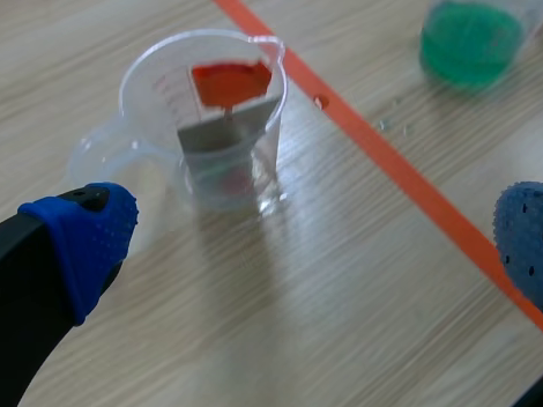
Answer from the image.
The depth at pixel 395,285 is 27.7 centimeters.
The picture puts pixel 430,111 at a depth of 33.6 centimeters.
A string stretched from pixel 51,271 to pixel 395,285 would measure 22.7 centimeters.
